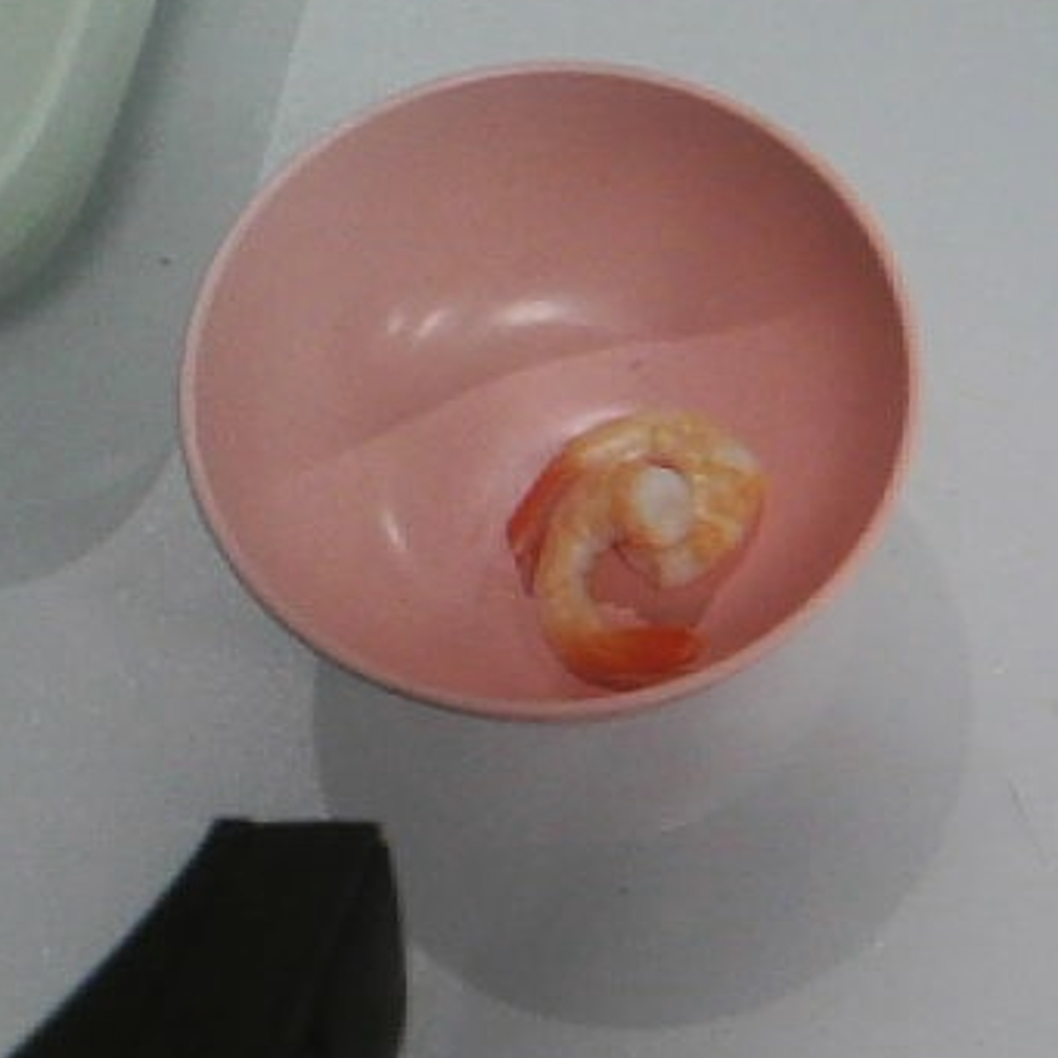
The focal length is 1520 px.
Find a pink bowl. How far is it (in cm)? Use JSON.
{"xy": [522, 255], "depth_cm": 33.1}
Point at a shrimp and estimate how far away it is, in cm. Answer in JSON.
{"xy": [659, 488], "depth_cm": 30.6}
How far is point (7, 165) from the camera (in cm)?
29.4
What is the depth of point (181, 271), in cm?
35.5
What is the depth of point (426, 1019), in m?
0.296
